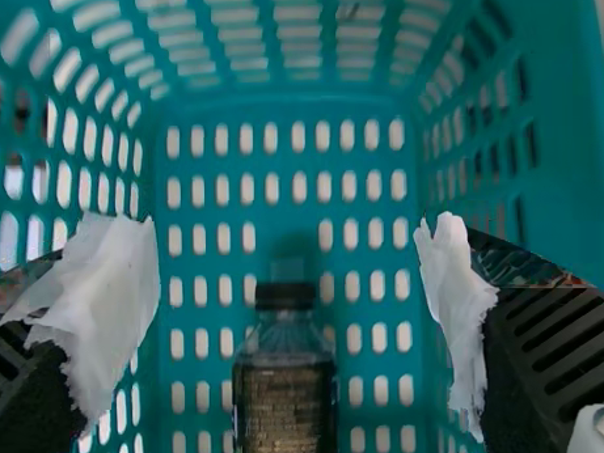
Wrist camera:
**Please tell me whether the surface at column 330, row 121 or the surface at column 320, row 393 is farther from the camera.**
the surface at column 330, row 121

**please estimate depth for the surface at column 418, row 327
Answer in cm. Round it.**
approx. 36 centimeters

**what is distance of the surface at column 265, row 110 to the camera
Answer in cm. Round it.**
approx. 37 centimeters

